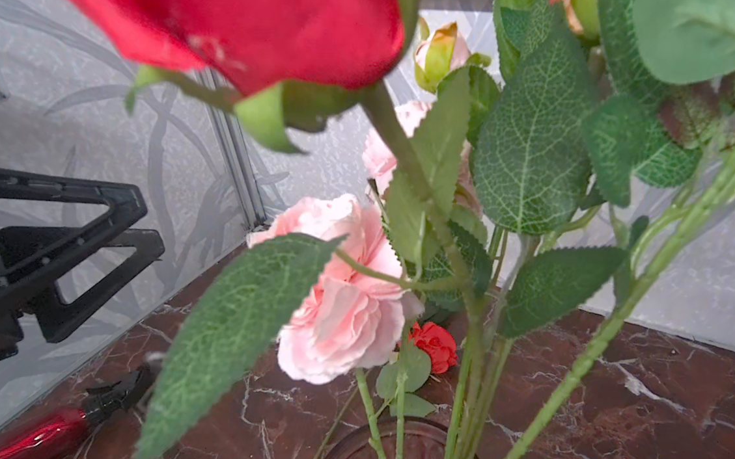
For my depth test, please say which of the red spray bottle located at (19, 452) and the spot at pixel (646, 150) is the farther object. red spray bottle located at (19, 452)
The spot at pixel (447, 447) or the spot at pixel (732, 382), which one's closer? spot at pixel (447, 447)
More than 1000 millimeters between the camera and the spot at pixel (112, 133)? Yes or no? No.
